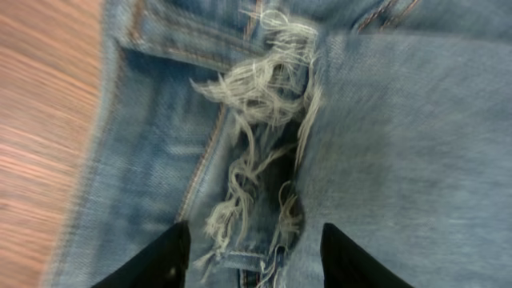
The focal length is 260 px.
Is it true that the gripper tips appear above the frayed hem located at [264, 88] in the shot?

No.

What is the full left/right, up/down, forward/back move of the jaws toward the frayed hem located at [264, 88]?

Right 0.2 inches / up 1.8 inches / forward 1.6 inches.

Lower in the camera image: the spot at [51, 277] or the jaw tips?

The spot at [51, 277].

